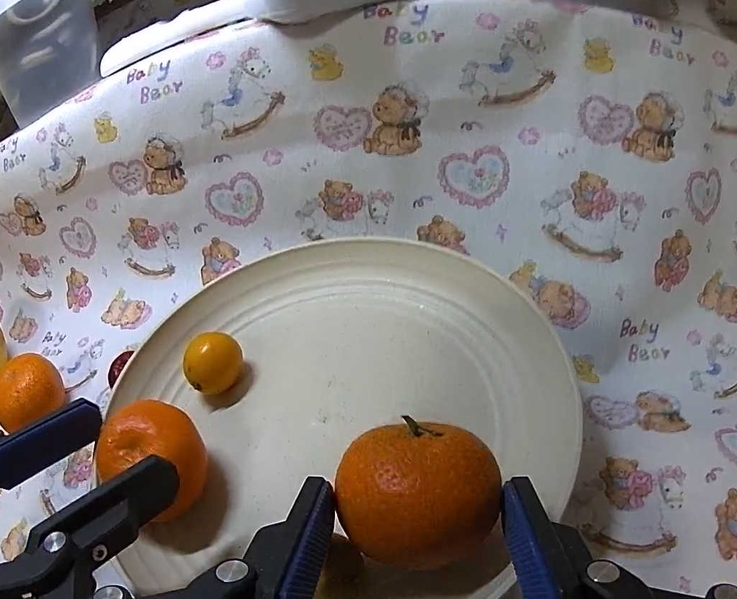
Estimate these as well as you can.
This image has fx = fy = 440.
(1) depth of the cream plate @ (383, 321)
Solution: 205 mm
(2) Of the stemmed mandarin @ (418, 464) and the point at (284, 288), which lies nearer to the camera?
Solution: the stemmed mandarin @ (418, 464)
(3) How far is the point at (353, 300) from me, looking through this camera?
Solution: 218 mm
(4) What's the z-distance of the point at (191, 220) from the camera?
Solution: 249 mm
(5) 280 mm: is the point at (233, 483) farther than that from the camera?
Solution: no
